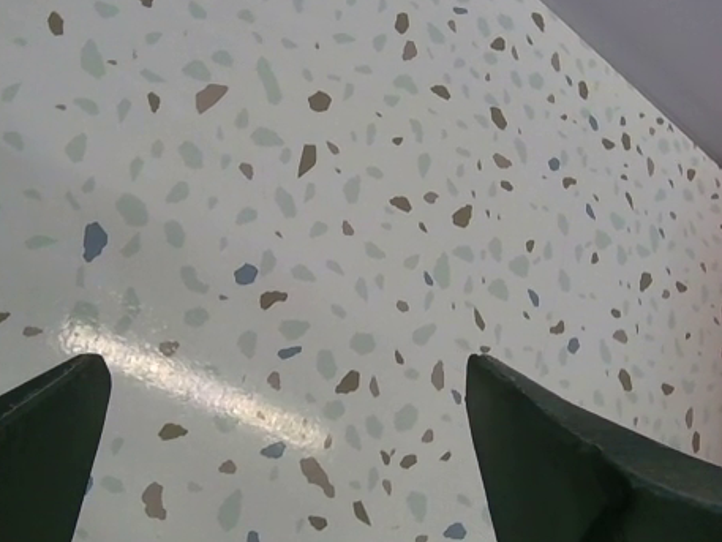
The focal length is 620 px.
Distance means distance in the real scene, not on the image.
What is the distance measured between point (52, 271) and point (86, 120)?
8.5 centimetres

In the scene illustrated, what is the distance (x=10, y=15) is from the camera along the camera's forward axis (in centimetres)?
31.2

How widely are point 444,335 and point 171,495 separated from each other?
0.702 feet

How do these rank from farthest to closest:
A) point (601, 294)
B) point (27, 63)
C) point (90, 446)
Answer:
point (601, 294) > point (27, 63) > point (90, 446)

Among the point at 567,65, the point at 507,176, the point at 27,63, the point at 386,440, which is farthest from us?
the point at 567,65

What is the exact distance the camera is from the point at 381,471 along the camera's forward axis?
39.3cm

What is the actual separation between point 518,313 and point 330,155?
195 mm

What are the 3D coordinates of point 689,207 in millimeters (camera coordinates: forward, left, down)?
(661, -341, -66)

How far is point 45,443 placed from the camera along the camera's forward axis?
0.358ft

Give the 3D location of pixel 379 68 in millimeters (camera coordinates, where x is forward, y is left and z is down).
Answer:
(454, -14, -149)

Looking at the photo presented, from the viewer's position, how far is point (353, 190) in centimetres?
42.0

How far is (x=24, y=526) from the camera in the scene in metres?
0.10

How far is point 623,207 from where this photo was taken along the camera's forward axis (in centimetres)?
59.3

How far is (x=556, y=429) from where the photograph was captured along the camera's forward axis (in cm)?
9.8

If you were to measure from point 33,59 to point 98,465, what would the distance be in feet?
0.71

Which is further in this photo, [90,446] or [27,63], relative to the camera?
[27,63]

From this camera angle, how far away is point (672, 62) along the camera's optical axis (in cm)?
64.8

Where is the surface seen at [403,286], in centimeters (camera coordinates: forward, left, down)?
(42.9, -2.9, 1.1)

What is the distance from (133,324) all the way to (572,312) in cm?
36.1

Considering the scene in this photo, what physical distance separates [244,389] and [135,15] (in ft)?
0.75

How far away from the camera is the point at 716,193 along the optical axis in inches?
27.53

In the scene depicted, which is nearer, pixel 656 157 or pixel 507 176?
pixel 507 176

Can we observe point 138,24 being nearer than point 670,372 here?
Yes
